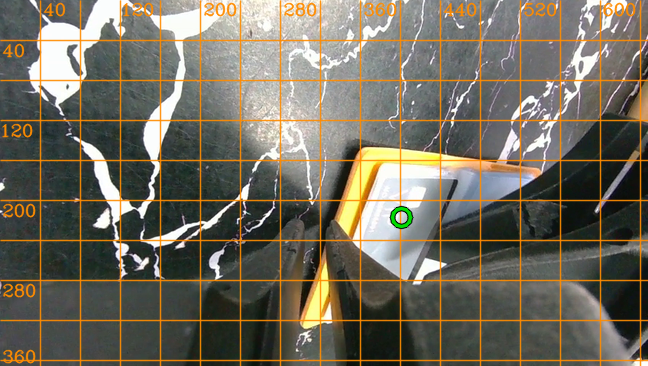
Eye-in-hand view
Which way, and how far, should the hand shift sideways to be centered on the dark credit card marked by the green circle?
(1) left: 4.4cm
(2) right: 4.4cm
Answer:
(2) right: 4.4cm
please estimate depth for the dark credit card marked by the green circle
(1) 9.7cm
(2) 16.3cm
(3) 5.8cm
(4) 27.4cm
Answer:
(2) 16.3cm
